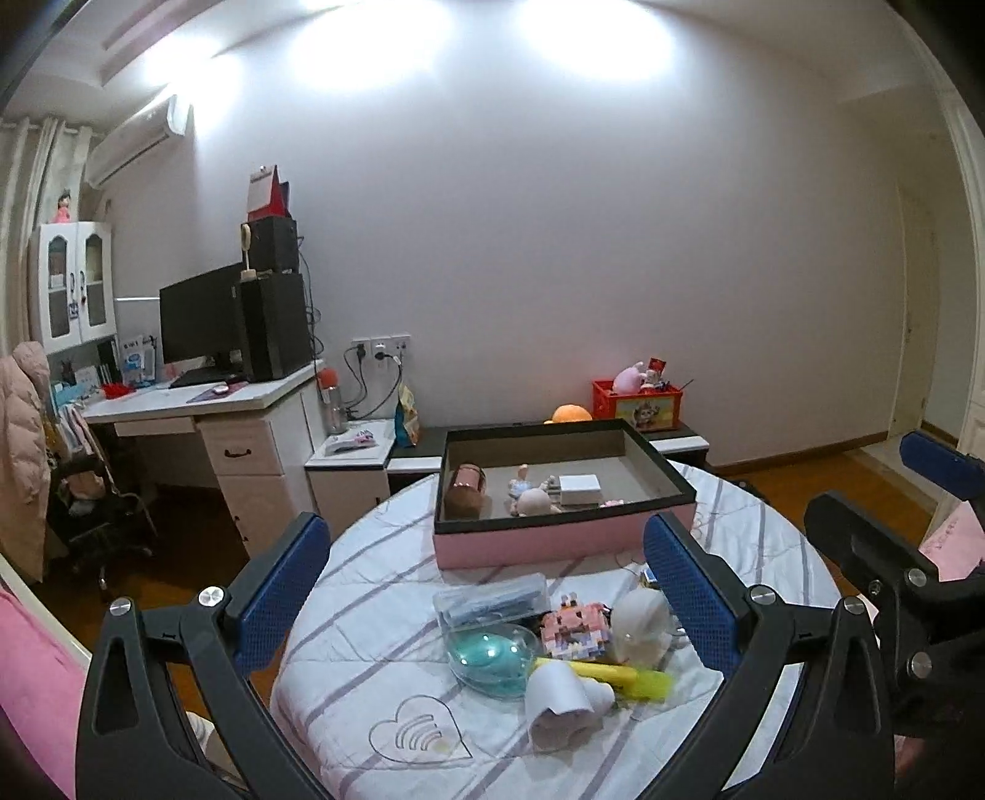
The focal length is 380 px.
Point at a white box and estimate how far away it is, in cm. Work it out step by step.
Position in the image: (578, 490)
Edge pixels: (560, 491), (601, 488)
Size in the image = √((601 − 560)² + (491 − 488)²) = 41 px
Real size ≈ 5.1 cm
Depth = focal length × real size ÷ size in the image = 380 × 5.1 ÷ 41 = 47.3 cm
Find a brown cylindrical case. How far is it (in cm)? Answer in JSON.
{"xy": [465, 490], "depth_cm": 43.0}
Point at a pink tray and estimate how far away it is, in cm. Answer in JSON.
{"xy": [554, 542], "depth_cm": 35.5}
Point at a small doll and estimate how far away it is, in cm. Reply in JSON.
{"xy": [532, 496], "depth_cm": 41.4}
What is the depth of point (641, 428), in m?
1.378
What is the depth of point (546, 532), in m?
0.351
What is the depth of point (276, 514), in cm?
109.8
